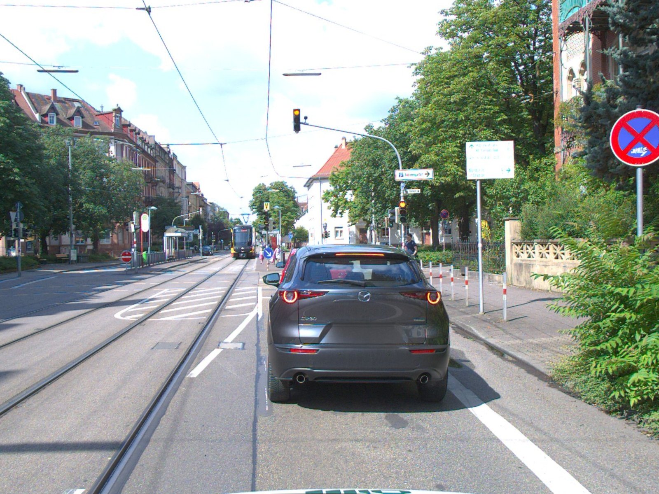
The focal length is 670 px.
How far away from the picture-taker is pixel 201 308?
16.2 metres

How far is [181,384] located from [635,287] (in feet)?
15.8

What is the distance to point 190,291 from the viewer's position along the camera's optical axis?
22.6 meters

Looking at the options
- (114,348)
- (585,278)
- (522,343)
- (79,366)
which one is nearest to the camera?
(585,278)

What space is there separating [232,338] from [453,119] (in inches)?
936

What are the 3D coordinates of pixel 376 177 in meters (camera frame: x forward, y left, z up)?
(46.13, -3.23, 4.58)

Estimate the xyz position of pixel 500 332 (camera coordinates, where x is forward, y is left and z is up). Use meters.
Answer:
(11.82, -3.03, -1.44)

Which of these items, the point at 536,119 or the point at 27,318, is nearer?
the point at 27,318

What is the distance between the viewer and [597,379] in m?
7.00

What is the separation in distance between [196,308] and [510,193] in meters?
10.9

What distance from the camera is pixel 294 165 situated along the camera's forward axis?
6071cm

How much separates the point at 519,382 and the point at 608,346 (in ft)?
4.69

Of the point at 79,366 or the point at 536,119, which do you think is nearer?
the point at 79,366

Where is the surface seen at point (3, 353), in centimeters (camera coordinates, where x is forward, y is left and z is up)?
(973, 479, -149)

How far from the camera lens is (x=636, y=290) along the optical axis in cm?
648

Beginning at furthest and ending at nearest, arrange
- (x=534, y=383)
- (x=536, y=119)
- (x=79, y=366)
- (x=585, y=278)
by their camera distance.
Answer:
(x=536, y=119)
(x=79, y=366)
(x=534, y=383)
(x=585, y=278)

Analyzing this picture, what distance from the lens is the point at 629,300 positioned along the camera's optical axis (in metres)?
6.52

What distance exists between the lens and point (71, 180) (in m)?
55.4

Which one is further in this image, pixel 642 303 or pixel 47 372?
pixel 47 372

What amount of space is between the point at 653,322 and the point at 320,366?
126 inches

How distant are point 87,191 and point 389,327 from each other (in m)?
61.7

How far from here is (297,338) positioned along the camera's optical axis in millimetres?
5994

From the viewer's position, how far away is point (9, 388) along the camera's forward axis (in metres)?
7.21
